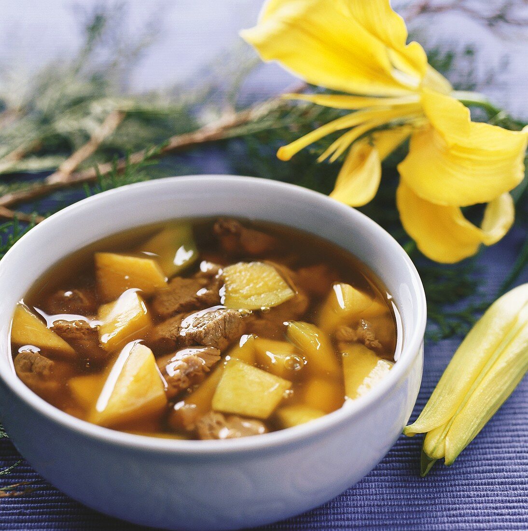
the clear brown broth @ 213,253 measured length (cm):
12.1
the chunk of potato @ 131,388 vs the wooden twig @ 87,147 closest:
chunk of potato
farther from lens, the browned meat piece @ 228,426 or the clear brown broth @ 213,253:
clear brown broth
length estimate for the soup @ 204,330 (cm):
11.8
